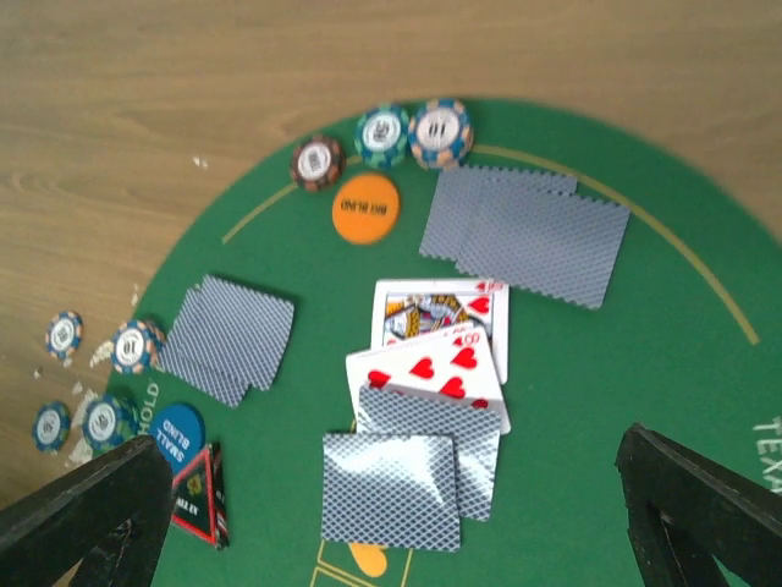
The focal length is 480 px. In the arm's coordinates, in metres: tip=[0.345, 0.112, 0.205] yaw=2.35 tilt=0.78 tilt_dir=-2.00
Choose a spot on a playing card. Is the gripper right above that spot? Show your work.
Playing card: pixel (452, 367)
Where the gripper would land: (509, 435)
Error right in the image ≈ -0.029 m
Error up in the image ≈ 0.038 m
Image right, in the arm's axes = (cos(yaw), sin(yaw)) = (cos(2.35), sin(2.35)) = (-0.703, 0.711)
Image up, in the arm's axes = (-sin(yaw), cos(yaw)) = (-0.711, -0.703)
Move = error right × image right + error up × image up = -0.029 × (-0.703, 0.711) + 0.038 × (-0.711, -0.703) = (-0.007, -0.047) m
New position = tip + move = (0.345, 0.112) + (-0.007, -0.047) = (0.338, 0.065) m
Length of the move = √((-0.007)² + (-0.047)²) = 0.048 m
Lined up (within 0.02 m)? 0.048 ≥ 0.02, so no
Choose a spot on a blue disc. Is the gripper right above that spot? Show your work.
Blue disc: pixel (177, 431)
Where the gripper would land: (509, 435)
Error right in the image ≈ -0.231 m
Error up in the image ≈ 0.003 m
Image right, in the arm's axes = (cos(yaw), sin(yaw)) = (cos(2.35), sin(2.35)) = (-0.703, 0.711)
Image up, in the arm's axes = (-sin(yaw), cos(yaw)) = (-0.711, -0.703)
Move = error right × image right + error up × image up = -0.231 × (-0.703, 0.711) + 0.003 × (-0.711, -0.703) = (0.160, -0.166) m
New position = tip + move = (0.345, 0.112) + (0.160, -0.166) = (0.505, -0.054) m
Length of the move = √(0.160² + (-0.166)²) = 0.231 m
Lined up (within 0.02 m)? 0.231 ≥ 0.02, so no
